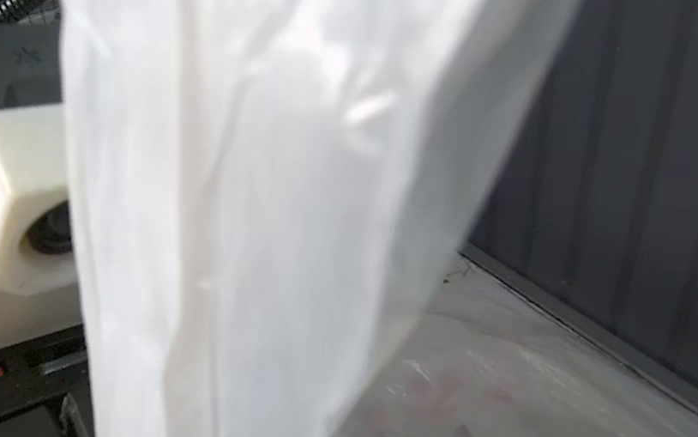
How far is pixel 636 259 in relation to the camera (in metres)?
0.644

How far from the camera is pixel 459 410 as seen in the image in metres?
0.571

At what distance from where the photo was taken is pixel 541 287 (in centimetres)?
75.7

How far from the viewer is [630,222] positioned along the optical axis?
2.102ft

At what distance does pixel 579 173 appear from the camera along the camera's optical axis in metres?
0.674

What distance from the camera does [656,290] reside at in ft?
2.087

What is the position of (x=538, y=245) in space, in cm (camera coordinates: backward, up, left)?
(-74.4, -3.2, -19.7)

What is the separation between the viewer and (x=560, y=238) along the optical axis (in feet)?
2.359

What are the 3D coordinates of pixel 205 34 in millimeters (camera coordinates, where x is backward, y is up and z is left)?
(-45, 13, 11)

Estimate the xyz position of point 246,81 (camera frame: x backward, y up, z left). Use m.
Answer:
(-0.044, 0.010, 0.008)

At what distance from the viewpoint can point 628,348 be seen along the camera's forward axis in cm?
64.8

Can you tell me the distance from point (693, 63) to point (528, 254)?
26.5 centimetres

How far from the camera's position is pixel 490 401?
1.903 feet
